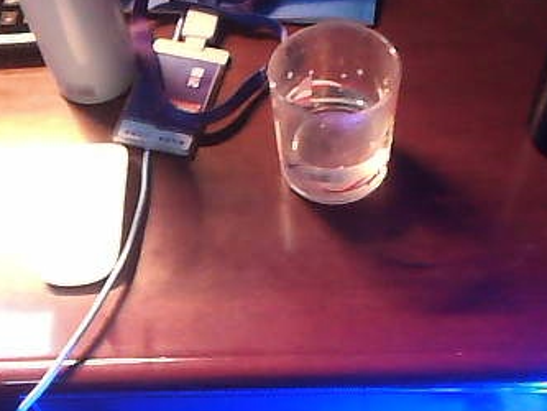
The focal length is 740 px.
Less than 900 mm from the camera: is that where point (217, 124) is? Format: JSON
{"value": true}
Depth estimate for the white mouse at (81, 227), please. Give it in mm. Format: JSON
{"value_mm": 487}
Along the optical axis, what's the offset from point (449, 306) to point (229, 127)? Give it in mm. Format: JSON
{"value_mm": 91}
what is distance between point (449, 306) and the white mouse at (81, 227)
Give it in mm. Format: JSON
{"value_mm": 239}
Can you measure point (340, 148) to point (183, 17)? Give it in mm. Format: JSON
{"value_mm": 223}
